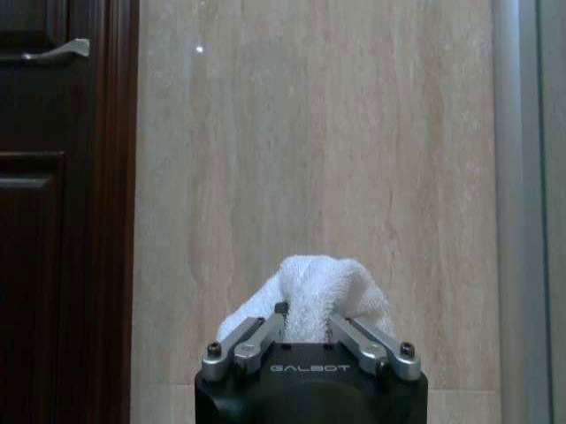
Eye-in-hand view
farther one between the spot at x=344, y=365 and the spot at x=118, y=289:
The spot at x=118, y=289
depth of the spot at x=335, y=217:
418 millimetres
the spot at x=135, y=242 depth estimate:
426 millimetres
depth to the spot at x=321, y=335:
172 millimetres
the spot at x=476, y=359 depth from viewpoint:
394 millimetres
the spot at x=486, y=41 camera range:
418 millimetres
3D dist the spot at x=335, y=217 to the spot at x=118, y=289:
334 millimetres
